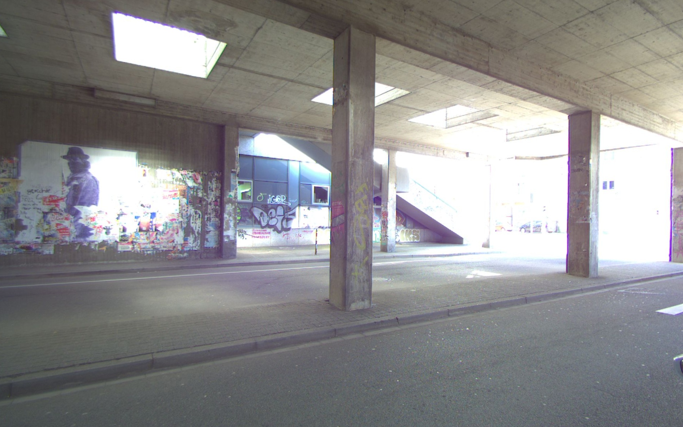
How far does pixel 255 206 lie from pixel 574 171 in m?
12.5

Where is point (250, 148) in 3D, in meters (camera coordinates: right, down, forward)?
(-4.16, -2.86, 16.37)

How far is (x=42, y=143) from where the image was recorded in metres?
10.0

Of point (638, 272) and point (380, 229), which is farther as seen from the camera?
point (380, 229)

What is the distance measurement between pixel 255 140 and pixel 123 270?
842cm

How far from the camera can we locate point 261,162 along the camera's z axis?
55.0 ft

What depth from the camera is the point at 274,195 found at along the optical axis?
55.7 ft

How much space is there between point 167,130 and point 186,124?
61cm

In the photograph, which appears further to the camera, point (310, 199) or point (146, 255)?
point (310, 199)

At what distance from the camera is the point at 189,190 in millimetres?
11935

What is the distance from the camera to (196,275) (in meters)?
8.77

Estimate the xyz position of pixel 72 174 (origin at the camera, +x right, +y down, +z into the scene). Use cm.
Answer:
(-771, -107, 1030)

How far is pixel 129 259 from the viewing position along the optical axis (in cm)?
1103

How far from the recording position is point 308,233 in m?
18.0

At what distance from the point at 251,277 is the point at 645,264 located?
11.8 metres

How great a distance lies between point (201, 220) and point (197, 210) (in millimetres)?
361

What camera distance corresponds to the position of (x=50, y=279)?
8185mm

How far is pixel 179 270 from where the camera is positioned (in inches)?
388

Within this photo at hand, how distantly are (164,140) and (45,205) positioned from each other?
361cm

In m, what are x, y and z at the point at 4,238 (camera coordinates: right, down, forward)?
(-8.97, 0.65, 9.58)

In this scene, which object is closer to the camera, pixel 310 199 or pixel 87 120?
pixel 87 120

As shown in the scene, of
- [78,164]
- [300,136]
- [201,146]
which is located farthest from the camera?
[300,136]

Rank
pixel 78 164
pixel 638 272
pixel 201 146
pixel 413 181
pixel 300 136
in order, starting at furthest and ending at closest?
pixel 413 181 > pixel 300 136 > pixel 201 146 > pixel 78 164 > pixel 638 272
